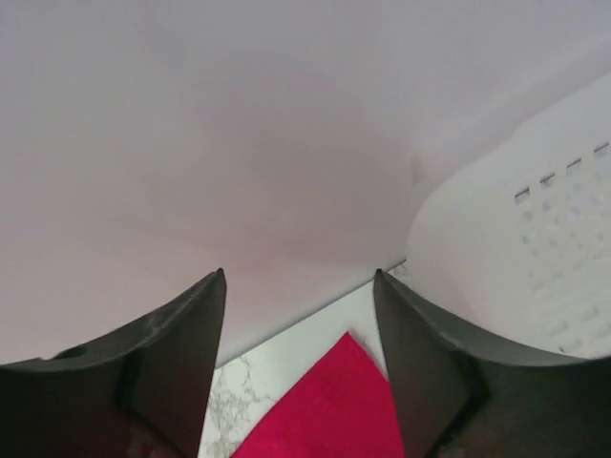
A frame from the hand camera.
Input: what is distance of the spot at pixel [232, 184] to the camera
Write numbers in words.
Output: Six inches
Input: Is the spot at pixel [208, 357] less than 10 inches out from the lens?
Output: Yep
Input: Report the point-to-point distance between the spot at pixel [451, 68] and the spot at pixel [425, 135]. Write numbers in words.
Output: One inch
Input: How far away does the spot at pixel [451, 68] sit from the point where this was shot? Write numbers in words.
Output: Five inches
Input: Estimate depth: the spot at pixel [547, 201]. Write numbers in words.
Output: Six inches
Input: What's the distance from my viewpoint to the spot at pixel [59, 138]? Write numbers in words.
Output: Four inches
